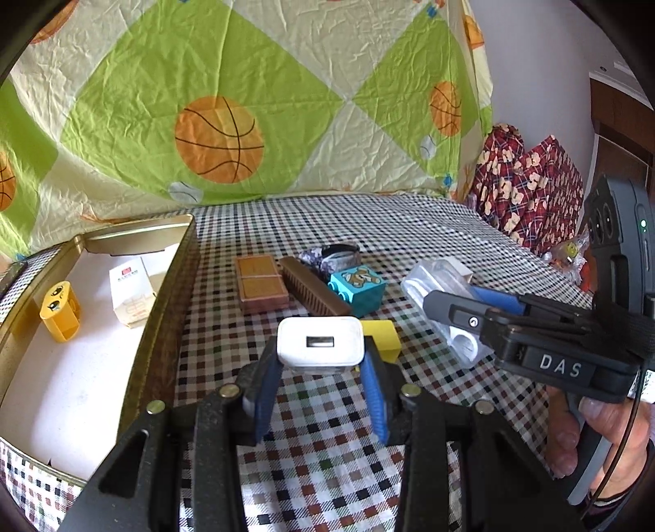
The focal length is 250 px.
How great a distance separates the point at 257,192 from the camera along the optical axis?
43.8 cm

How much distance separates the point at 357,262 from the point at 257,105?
0.320m

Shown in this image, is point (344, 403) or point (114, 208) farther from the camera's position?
point (114, 208)

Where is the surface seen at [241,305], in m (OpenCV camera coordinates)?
(-0.065, 0.021, 0.200)

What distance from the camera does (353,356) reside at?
0.339 ft

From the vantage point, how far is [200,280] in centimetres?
24.4

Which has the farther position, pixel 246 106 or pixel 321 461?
pixel 246 106

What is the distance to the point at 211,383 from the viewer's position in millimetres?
148

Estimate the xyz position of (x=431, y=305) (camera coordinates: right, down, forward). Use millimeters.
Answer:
(69, 16, 144)

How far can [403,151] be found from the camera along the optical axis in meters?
0.505

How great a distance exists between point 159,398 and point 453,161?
2.480ft

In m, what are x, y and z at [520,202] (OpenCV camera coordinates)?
(0.693, -0.267, 0.627)

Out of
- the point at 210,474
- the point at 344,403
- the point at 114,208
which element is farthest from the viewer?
the point at 114,208

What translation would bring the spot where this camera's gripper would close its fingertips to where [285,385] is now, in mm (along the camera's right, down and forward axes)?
(-23, 36, 25)

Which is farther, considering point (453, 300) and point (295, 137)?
point (295, 137)

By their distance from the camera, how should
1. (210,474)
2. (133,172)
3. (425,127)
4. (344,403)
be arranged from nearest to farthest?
(210,474) → (344,403) → (133,172) → (425,127)

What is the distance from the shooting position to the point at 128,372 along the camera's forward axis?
0.437 feet

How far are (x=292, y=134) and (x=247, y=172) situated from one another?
0.106m

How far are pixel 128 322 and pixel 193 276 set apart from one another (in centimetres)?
8.9

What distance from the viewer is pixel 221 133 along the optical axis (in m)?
0.338

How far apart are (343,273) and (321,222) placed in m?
0.194

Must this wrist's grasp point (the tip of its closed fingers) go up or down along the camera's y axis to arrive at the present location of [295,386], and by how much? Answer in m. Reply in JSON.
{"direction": "down", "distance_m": 0.036}

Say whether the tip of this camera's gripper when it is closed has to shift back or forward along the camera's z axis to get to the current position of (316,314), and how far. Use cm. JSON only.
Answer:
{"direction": "forward", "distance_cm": 7.5}

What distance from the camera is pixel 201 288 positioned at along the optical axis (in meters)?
0.233

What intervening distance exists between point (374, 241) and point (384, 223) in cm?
9.2

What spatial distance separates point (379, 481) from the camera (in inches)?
4.04

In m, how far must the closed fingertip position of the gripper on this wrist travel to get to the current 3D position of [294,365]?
0.030
